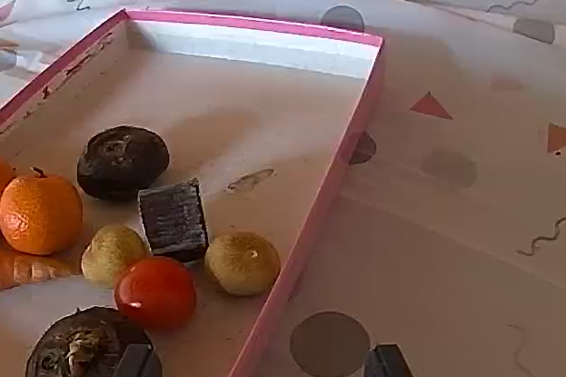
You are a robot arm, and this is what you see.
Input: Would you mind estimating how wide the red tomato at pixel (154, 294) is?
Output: Probably around 3.0 cm.
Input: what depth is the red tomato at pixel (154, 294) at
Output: The camera is 20.0 cm from the red tomato at pixel (154, 294).
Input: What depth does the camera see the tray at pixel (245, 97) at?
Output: I'd estimate 32.4 cm.
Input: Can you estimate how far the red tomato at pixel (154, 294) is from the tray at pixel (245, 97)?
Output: roughly 15.9 cm
